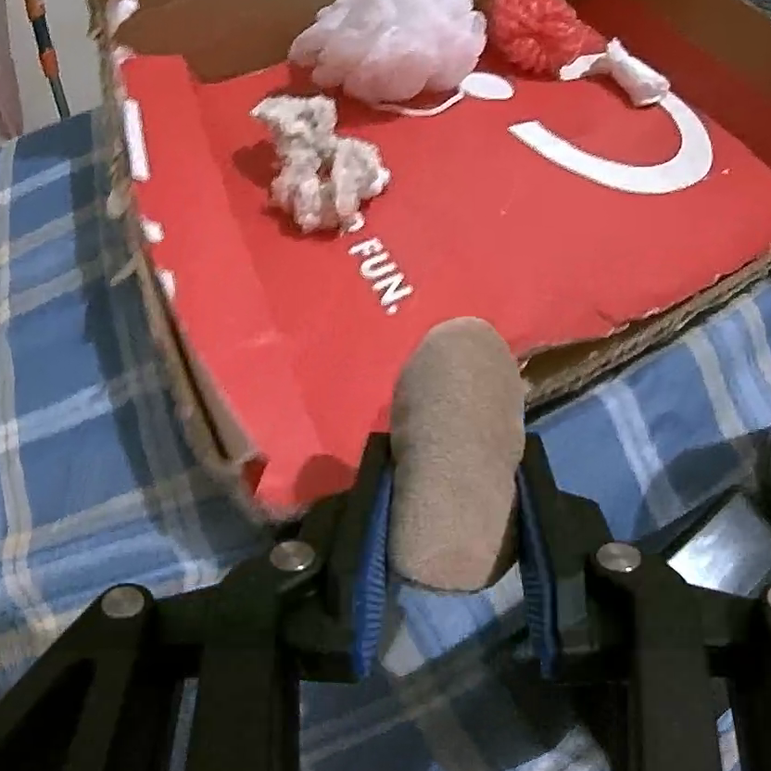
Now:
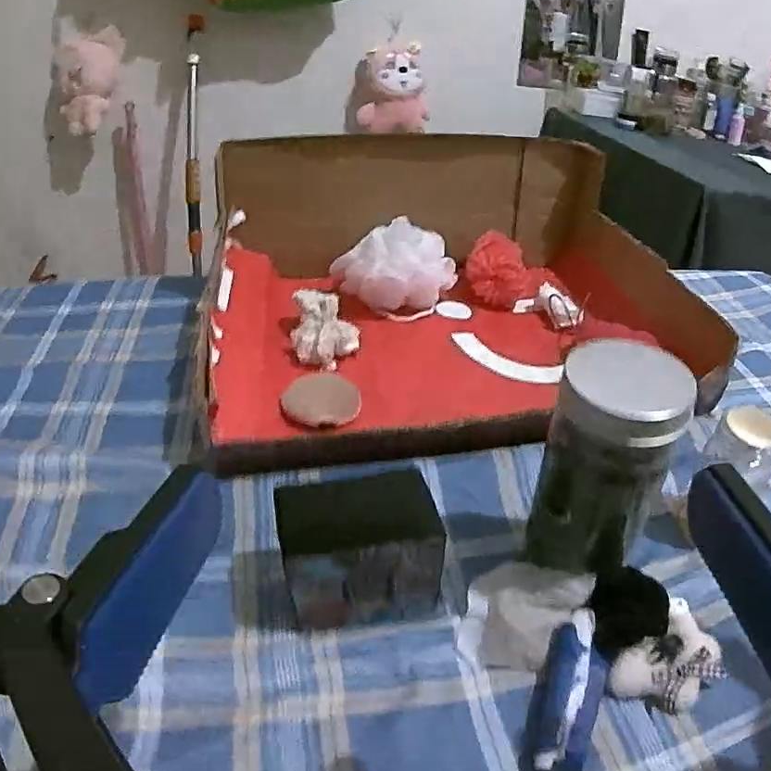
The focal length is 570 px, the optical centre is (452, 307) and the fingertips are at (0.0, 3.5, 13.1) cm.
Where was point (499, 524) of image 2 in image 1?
[722, 454]
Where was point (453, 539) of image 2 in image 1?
[682, 501]
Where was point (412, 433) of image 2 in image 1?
[597, 352]
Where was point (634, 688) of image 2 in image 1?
out of view
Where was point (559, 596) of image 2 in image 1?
out of view
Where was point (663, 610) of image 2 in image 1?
out of view
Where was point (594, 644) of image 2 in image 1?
out of view
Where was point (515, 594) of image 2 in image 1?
out of view
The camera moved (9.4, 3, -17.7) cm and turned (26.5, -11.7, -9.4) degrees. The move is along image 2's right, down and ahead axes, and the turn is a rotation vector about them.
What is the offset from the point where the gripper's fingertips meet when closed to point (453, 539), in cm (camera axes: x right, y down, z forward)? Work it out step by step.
In image 1: (682, 501)
Lens distortion: large, but it has little effect on this depth
Corrected for the turn = (682, 501) rotated by (-26.5, 11.7, 9.4) degrees = (880, 1025)
Parallax in y = 1025 - 539 = 486 px
Pixels from centre = 1025 - 307 = 718 px
Depth = (focal length * move down - pixels from centre * move ahead) / parallax = (570 * 3 - 718 * (-17.7)) / 486 = (1710 - (-12708.6)) / 486 = 14418.6 / 486 = 29.7 cm
Right of the camera ≈ 0.1 cm
Down from the camera ≈ 12.8 cm
From the fingertips = (right, down, depth) - fingertips = (0.1, 12.8, 29.7) - (0.0, 3.5, 13.1) = (0.1, 9.3, 16.6) cm
Is that point where the fingertips would close? no
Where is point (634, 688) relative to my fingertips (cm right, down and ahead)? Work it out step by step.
In image 1: out of view, so can't triangulate
Depth by eye ≈ 20.4 cm
Right of the camera ≈ 8.1 cm
Down from the camera ≈ 17.1 cm
From the fingertips = (right, down, depth) - fingertips = (8.1, 17.1, 20.4) - (0.0, 3.5, 13.1) = (8.1, 13.6, 7.3) cm
Is that point where the fingertips would close? no
